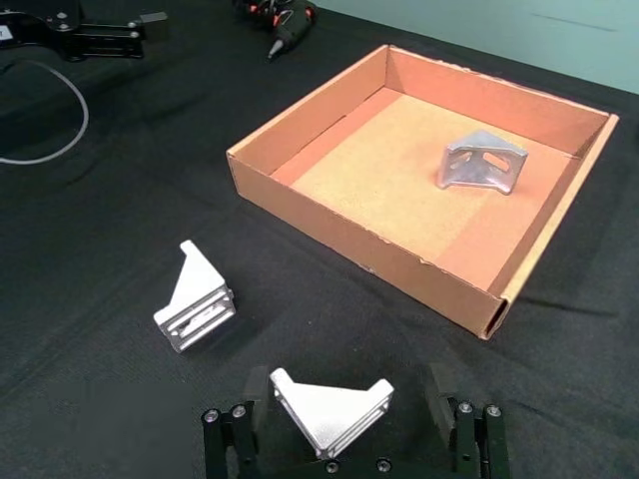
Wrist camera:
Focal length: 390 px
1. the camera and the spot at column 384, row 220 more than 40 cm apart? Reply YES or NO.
NO
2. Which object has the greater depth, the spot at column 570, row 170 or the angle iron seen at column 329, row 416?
the spot at column 570, row 170
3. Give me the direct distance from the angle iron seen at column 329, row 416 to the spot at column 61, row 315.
18.0 cm
